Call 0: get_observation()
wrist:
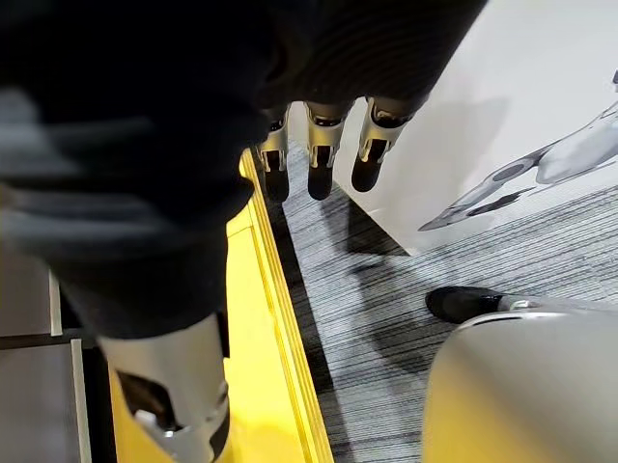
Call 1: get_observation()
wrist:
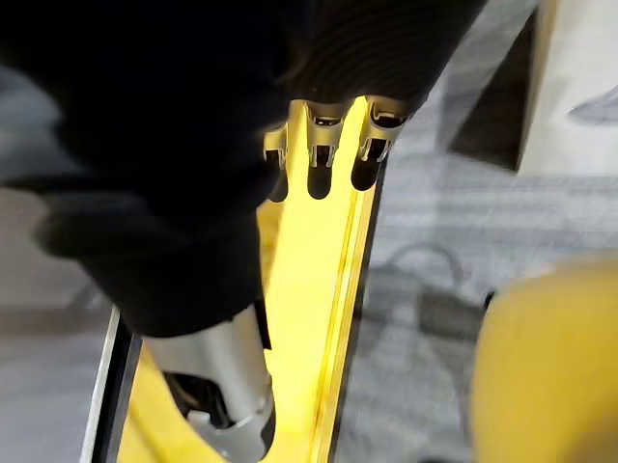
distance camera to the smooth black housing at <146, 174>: 5 centimetres
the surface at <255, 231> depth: 7 centimetres
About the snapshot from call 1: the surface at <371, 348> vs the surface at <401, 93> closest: The surface at <401, 93>
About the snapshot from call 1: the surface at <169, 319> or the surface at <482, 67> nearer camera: The surface at <169, 319>
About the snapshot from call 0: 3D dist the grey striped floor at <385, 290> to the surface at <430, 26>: 55 centimetres
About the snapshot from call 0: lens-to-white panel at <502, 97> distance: 15 centimetres
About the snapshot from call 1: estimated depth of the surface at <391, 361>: 58 centimetres
